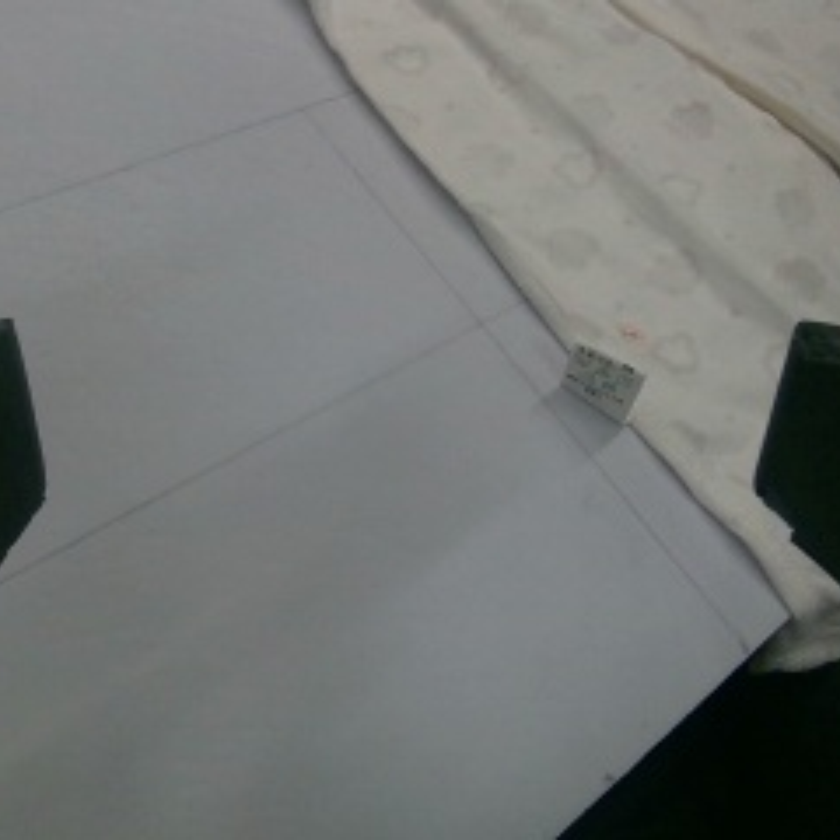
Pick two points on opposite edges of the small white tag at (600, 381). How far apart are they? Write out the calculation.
Actual size ≈ 1.9 cm
Endpoints: (567, 365), (636, 399)
Size in pixels = √((636 − 567)² + (399 − 365)²) = 77 px
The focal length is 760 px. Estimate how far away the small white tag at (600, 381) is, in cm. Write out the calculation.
Depth = focal length × actual size / size in pixels = 760 × 1.9 / 77 = 18.8 cm
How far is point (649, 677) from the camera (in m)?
0.176
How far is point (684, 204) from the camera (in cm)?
24.5
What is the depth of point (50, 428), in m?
0.177
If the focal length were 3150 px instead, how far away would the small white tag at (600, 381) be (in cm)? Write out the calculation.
Depth = focal length × actual size / size in pixels = 3150 × 1.9 / 77 = 77.7 cm
